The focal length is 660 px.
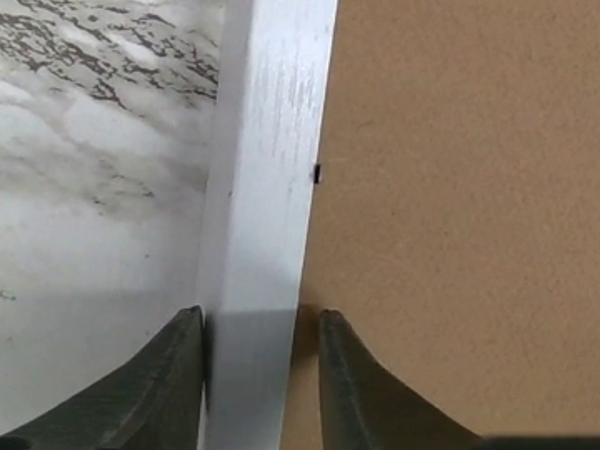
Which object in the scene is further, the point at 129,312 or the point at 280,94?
the point at 129,312

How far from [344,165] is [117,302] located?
63 millimetres

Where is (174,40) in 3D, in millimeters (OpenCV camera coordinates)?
(-29, -42, 150)

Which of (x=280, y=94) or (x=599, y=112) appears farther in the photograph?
(x=599, y=112)

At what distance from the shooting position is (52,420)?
84 mm

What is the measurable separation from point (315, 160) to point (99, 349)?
70 mm

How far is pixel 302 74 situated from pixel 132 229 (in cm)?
5.5

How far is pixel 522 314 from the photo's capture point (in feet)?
0.562

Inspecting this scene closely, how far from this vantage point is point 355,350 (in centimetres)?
11.6

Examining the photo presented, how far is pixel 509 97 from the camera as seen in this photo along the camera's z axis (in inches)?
6.31

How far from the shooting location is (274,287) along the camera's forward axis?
5.51 inches

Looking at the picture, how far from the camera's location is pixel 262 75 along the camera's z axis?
5.21 inches

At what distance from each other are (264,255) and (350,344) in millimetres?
29

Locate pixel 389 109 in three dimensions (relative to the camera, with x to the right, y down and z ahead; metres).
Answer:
(0.020, -0.026, 0.151)

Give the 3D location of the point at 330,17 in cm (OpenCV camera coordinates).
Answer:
(0.6, -4.2, 13.5)

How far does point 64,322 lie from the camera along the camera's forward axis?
15.2cm

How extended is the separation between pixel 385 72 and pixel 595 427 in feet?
0.391

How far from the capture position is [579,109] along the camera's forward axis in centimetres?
16.8

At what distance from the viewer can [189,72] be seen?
15.3cm

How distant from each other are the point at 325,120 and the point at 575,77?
2.68 inches
